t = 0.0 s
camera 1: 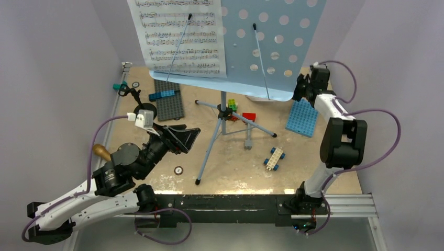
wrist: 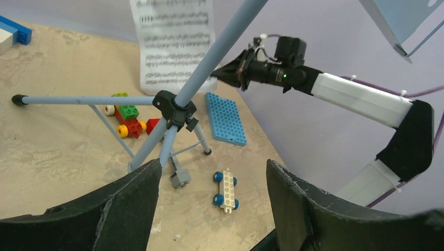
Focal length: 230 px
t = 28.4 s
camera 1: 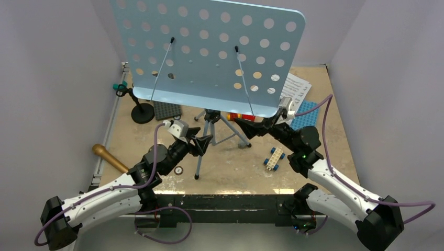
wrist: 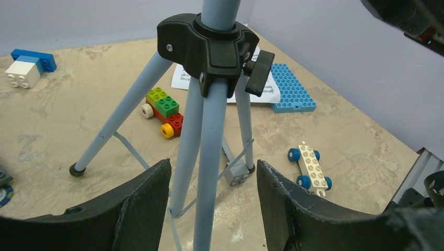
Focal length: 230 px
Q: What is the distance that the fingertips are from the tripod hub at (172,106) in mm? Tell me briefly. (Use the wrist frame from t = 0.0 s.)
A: Approximately 177 mm.
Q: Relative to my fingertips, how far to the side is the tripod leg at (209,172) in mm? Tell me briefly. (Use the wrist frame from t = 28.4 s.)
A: 2 mm to the left.
